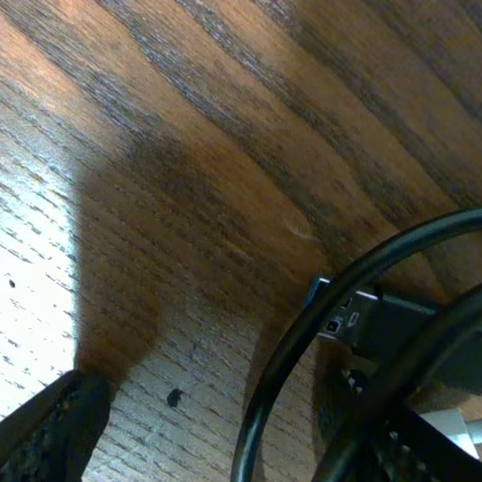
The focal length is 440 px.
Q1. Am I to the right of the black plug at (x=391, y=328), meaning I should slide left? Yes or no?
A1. No.

